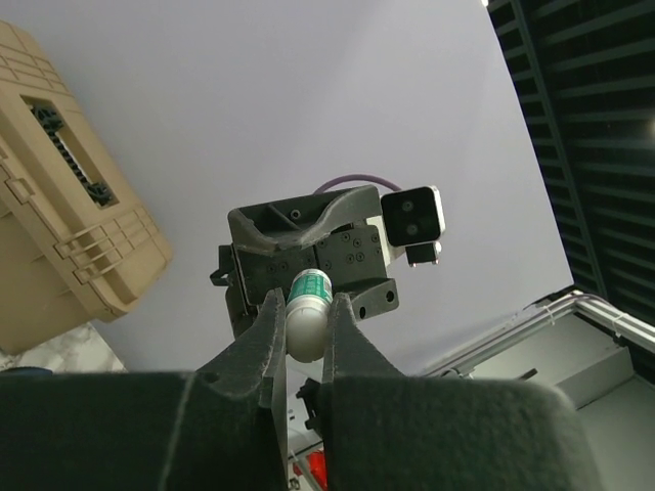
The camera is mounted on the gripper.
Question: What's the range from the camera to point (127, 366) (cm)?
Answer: 82.1 cm

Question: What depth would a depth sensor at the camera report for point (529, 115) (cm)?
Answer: 266.5 cm

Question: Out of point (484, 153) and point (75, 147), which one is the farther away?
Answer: point (484, 153)

